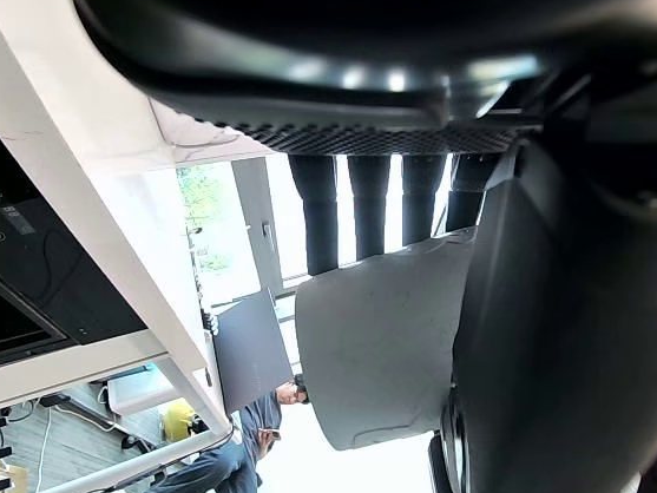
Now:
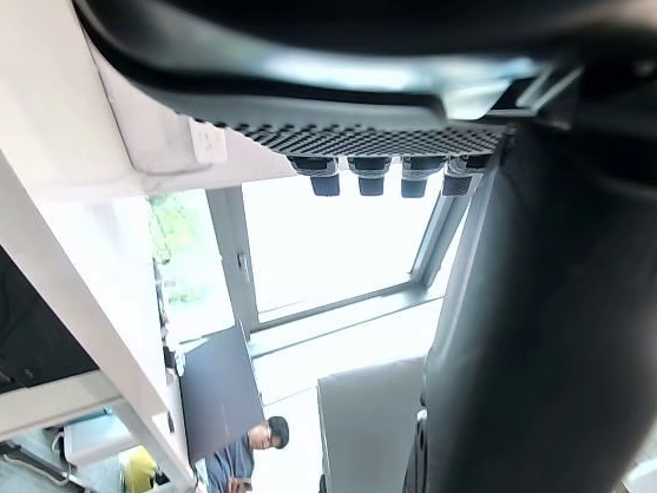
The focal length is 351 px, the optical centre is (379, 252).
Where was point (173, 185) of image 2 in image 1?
[202, 157]
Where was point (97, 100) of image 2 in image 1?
hidden
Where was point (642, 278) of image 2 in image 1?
on the gripper
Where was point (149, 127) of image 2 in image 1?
hidden
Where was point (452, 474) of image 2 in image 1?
on the gripper
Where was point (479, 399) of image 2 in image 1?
on the gripper
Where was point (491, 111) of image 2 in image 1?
on the gripper
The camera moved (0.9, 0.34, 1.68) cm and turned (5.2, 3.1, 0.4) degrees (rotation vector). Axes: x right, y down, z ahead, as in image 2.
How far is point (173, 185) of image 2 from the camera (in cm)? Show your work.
Same point in image 1: (202, 157)
Lens distortion: small
Without the rotation = (202, 157) rotated by (-5.2, -3.1, -0.4) degrees = (181, 190)
Shift in x = 181 - 173 = 8 px, too small to triangulate
Estimated depth: about 92.3 cm
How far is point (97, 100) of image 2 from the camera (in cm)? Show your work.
Same point in image 1: hidden, so can't triangulate
Estimated depth: about 69.6 cm
